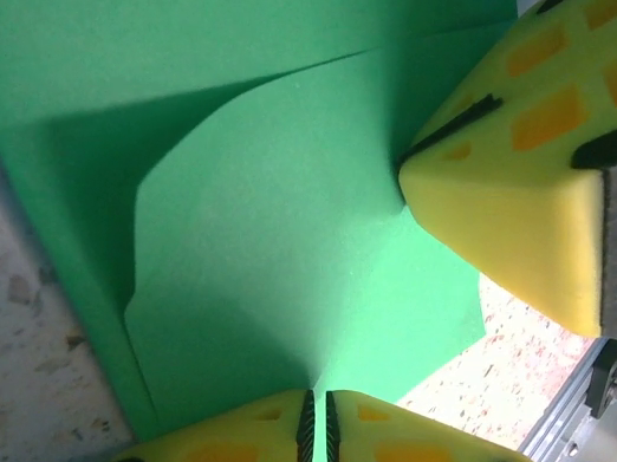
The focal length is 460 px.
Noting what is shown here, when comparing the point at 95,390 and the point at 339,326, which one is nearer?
the point at 95,390

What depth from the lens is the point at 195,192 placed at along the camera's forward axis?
2.41 inches

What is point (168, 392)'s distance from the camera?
0.224ft

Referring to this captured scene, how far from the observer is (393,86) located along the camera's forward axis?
8.0 cm

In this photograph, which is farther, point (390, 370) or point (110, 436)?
point (390, 370)

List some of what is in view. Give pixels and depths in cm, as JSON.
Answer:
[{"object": "sheet", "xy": [277, 255], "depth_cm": 7.5}]

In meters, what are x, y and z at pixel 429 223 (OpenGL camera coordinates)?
(0.023, 0.001, -0.088)

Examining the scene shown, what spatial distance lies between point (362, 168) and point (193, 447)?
52mm

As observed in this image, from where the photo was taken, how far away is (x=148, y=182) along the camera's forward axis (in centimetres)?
5.7

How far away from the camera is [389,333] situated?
0.346ft

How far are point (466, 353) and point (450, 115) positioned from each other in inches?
3.48

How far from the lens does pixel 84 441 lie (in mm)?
63

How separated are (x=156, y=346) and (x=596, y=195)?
0.060 m

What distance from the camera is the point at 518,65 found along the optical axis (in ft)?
0.256

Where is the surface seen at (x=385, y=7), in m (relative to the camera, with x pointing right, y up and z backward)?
(0.012, 0.035, -0.073)

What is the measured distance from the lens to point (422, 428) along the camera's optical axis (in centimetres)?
7.0

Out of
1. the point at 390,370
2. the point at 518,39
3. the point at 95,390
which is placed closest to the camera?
the point at 95,390

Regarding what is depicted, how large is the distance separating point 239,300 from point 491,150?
44mm
